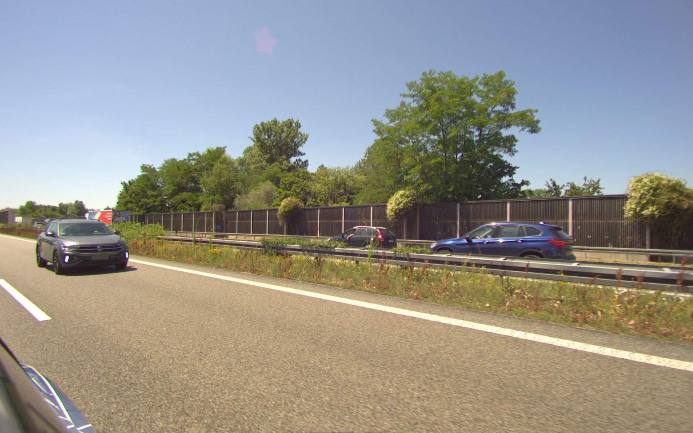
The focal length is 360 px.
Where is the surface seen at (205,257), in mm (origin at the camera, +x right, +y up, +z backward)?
(-4863, -1468, -12918)

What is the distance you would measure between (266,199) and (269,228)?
11.5 m

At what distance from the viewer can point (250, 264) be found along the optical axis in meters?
12.0

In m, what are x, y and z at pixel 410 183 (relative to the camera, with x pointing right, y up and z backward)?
(6.28, 2.81, -32.75)

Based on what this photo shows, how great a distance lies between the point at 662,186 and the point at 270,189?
151ft

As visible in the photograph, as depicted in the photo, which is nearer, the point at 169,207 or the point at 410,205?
the point at 410,205

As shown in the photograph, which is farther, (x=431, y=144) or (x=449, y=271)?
(x=431, y=144)

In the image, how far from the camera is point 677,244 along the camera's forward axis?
8.33 meters

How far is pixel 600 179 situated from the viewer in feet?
105

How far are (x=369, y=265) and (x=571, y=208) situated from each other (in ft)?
64.8

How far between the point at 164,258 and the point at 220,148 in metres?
61.4

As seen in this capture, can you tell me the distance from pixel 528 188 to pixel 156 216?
62.9 meters

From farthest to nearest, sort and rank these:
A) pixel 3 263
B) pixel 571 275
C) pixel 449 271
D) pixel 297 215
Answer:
pixel 297 215
pixel 3 263
pixel 449 271
pixel 571 275

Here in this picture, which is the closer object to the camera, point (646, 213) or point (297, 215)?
point (646, 213)

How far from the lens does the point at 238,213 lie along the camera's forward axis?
165 feet

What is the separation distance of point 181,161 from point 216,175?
9.99m

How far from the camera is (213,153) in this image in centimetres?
7023

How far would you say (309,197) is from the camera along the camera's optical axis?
48.0 meters

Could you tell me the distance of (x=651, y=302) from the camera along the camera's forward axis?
5823 millimetres

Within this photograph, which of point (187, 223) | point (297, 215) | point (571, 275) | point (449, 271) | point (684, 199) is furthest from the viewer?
point (187, 223)

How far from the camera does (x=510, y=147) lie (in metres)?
32.5

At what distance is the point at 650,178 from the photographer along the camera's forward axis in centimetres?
2039

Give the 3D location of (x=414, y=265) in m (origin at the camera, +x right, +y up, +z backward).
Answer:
(1.75, -1.16, -8.59)
